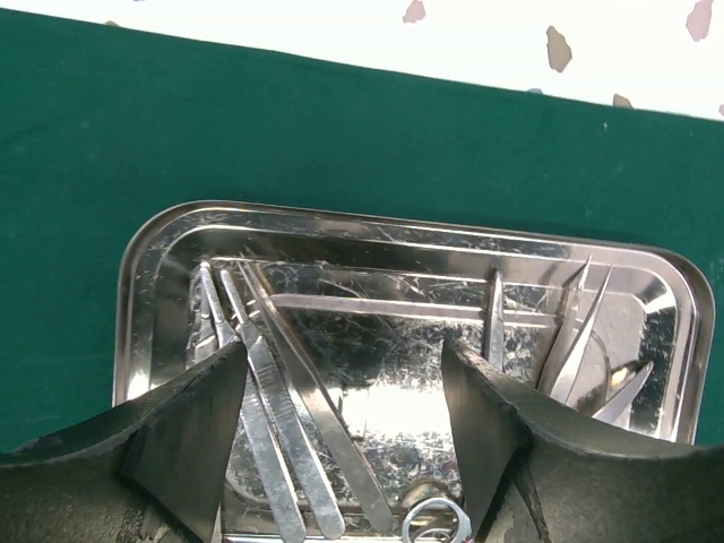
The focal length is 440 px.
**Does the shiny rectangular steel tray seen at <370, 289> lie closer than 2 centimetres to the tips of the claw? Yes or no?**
No.

